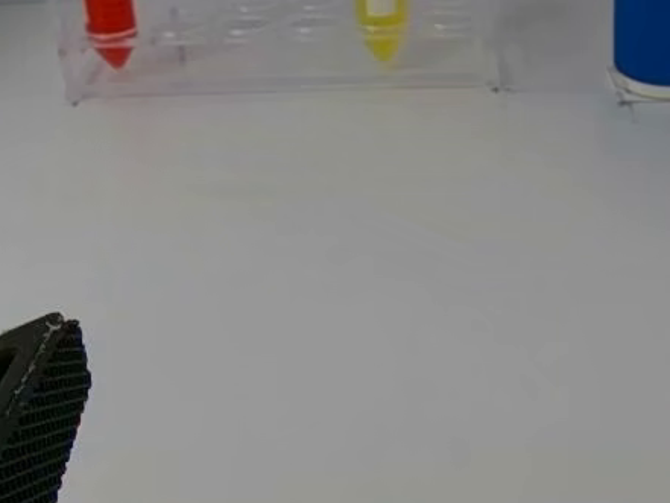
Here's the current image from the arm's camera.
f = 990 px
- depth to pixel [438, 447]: 311 millimeters
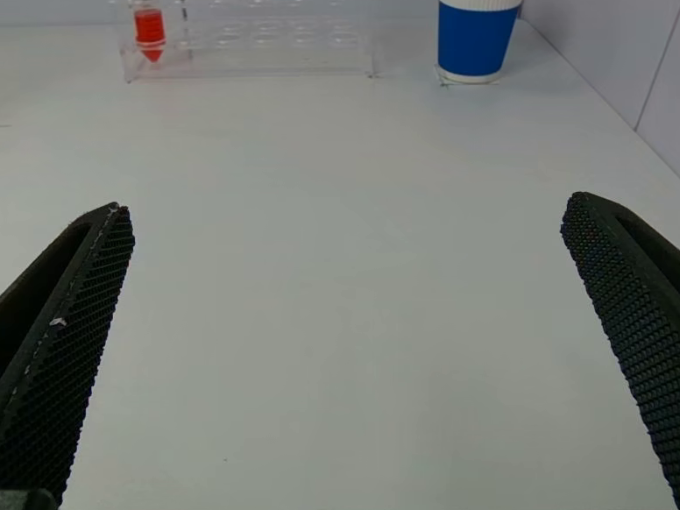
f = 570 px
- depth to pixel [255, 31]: 549 millimeters
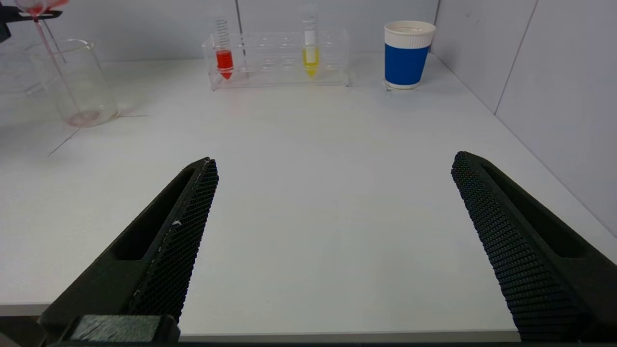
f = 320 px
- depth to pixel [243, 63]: 579 millimeters
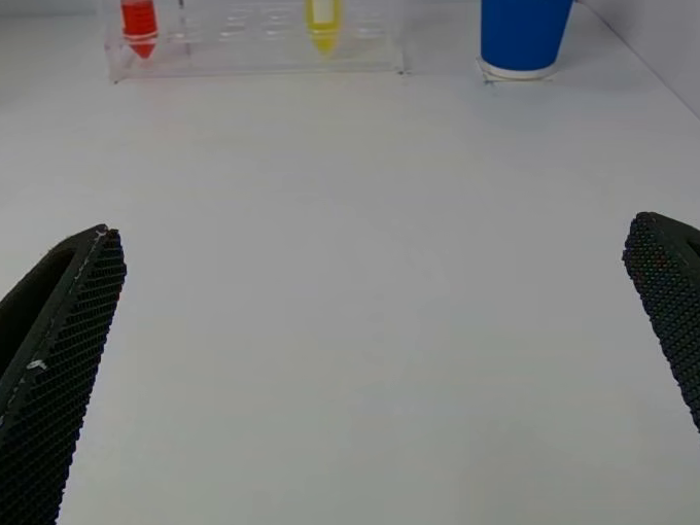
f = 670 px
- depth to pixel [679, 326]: 109 millimeters
